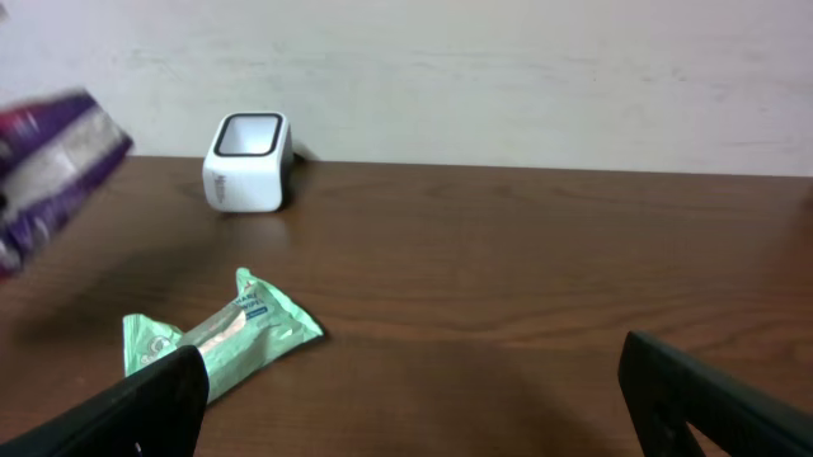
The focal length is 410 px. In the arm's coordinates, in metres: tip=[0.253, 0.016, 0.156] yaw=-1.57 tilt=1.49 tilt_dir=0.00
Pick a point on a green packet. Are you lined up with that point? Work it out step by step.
Green packet: pixel (261, 325)
Spot straight below the gripper: below the picture
Error right in the picture ≈ -0.095 m
Error up in the picture ≈ 0.141 m
Picture right, in the arm's axes = (cos(yaw), sin(yaw)) = (cos(-1.57), sin(-1.57)) = (0.001, -1.000)
Picture up, in the arm's axes = (-sin(yaw), cos(yaw)) = (1.000, 0.001)
Move = error right × picture right + error up × picture up = -0.095 × (0.001, -1.000) + 0.141 × (1.000, 0.001) = (0.141, 0.095) m
Goal = tip + move = (0.253, 0.016) + (0.141, 0.095) = (0.394, 0.111) m
Distance to move = √(0.141² + 0.095²) = 0.170 m
Lined up (within 0.02 m)? 0.170 ≥ 0.02, so no
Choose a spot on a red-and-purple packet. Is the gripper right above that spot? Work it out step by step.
Red-and-purple packet: pixel (66, 145)
Spot straight below the gripper: below the picture
Error right in the picture ≈ -0.217 m
Error up in the picture ≈ 0.187 m
Picture right, in the arm's axes = (cos(yaw), sin(yaw)) = (cos(-1.57), sin(-1.57)) = (0.001, -1.000)
Picture up, in the arm's axes = (-sin(yaw), cos(yaw)) = (1.000, 0.001)
Move = error right × picture right + error up × picture up = -0.217 × (0.001, -1.000) + 0.187 × (1.000, 0.001) = (0.187, 0.217) m
Goal = tip + move = (0.253, 0.016) + (0.187, 0.217) = (0.440, 0.233) m
Distance to move = √(0.187² + 0.217²) = 0.286 m
Lined up (within 0.02 m)? 0.286 ≥ 0.02, so no
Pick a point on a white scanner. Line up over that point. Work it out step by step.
White scanner: pixel (249, 158)
Spot straight below the gripper: below the picture
Error right in the picture ≈ -0.171 m
Error up in the picture ≈ 0.366 m
Picture right, in the arm's axes = (cos(yaw), sin(yaw)) = (cos(-1.57), sin(-1.57)) = (0.001, -1.000)
Picture up, in the arm's axes = (-sin(yaw), cos(yaw)) = (1.000, 0.001)
Move = error right × picture right + error up × picture up = -0.171 × (0.001, -1.000) + 0.366 × (1.000, 0.001) = (0.366, 0.171) m
Goal = tip + move = (0.253, 0.016) + (0.366, 0.171) = (0.619, 0.187) m
Distance to move = √(0.366² + 0.171²) = 0.404 m
Lined up before moving (within 0.02 m)? 0.404 ≥ 0.02, so no
